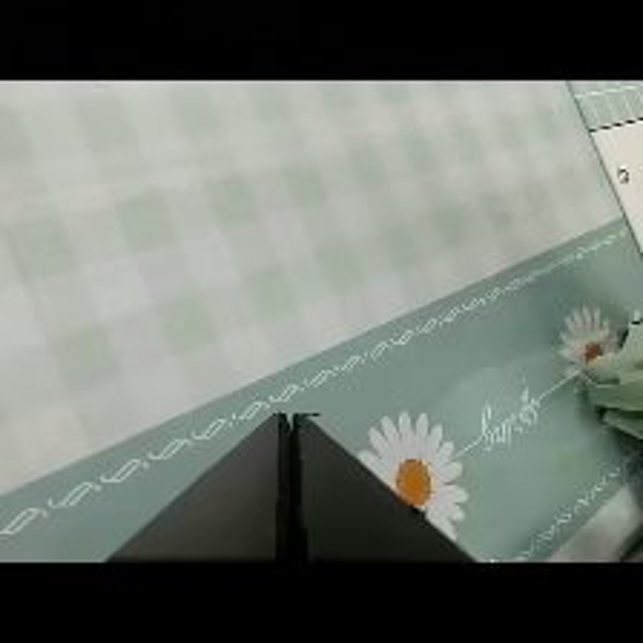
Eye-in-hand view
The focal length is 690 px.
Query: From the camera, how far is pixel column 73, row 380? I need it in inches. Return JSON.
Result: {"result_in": 17.3}
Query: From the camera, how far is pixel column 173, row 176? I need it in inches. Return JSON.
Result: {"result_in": 20.3}
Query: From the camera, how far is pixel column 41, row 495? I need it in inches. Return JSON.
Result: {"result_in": 16.2}
